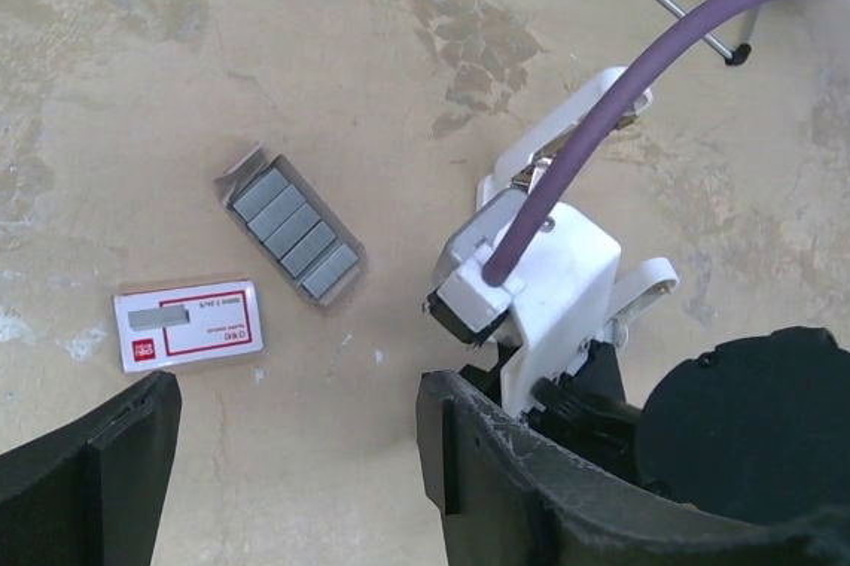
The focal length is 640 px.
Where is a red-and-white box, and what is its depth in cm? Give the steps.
Pixel: (188, 323)
Endpoints: (119, 334), (258, 317)
Apparent size = sqrt((258 - 119)**2 + (334 - 317)**2) = 140 px
Actual size ~ 6.7 cm
Depth = focal length * actual size / apparent size = 640 * 6.7 / 140 = 30.6 cm
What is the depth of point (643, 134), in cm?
47.2
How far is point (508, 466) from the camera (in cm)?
8.9
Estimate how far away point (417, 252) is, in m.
0.38
